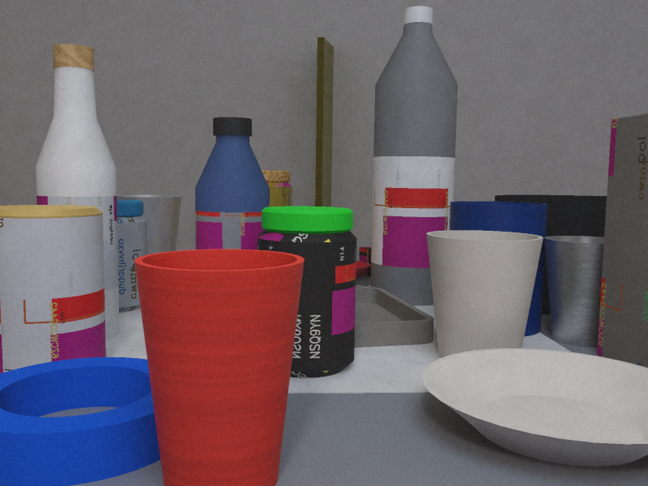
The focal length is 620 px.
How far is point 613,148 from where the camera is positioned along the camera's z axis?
0.458m

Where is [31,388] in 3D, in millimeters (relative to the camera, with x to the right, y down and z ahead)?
(-158, 79, 338)

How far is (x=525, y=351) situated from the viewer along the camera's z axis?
40.3 centimetres

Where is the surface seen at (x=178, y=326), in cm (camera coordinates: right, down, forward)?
(-5.5, 3.2, 23.7)

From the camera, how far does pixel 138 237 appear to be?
60.2 centimetres

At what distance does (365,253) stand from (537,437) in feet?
1.901

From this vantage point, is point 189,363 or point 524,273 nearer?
point 189,363

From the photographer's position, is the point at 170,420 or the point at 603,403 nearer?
the point at 170,420

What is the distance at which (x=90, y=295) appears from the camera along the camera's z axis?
411 mm

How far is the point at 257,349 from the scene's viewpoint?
0.243 metres

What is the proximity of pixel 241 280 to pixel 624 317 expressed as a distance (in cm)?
32.5

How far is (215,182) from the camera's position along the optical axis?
0.466 meters

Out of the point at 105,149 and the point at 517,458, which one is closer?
the point at 517,458

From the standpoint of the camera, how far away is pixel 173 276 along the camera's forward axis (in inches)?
9.18

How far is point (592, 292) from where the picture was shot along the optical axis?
49.3 cm

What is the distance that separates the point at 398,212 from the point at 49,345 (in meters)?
0.369

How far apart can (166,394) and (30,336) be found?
0.187m

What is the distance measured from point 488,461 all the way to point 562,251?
0.825 ft

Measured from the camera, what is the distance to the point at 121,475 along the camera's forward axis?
0.913 feet

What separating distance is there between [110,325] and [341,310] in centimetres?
20.7

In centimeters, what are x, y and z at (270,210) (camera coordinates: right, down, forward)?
(-3.6, -2.2, 41.2)

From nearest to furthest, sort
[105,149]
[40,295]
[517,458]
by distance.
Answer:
[517,458] < [40,295] < [105,149]

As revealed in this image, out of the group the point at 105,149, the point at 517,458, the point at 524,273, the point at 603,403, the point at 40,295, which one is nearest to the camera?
the point at 517,458
